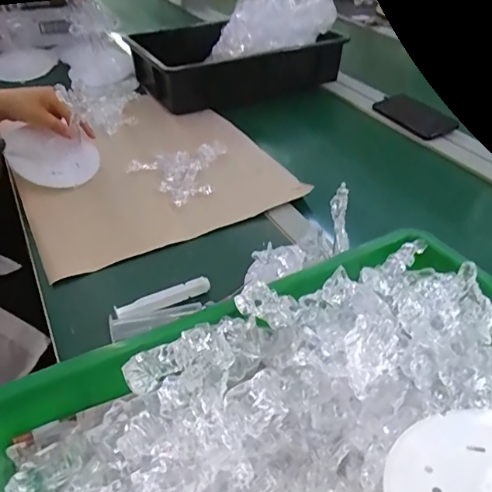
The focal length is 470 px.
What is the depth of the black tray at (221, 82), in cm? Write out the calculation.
Endpoints: (135, 72), (349, 40)
True span ≈ 42.8 cm
Apparent span = √((349 - 135)² + (72 - 40)²) = 216 px
Distance from the camera = focal length · true span / apparent span = 470 · 42.8 / 216 = 93.1 cm
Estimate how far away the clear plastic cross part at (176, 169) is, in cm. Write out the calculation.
Endpoints: (127, 172), (226, 150)
True span ≈ 14.9 cm
Apparent span = √((226 - 127)² + (172 - 150)²) = 101 px
Distance from the camera = focal length · true span / apparent span = 470 · 14.9 / 101 = 69.3 cm
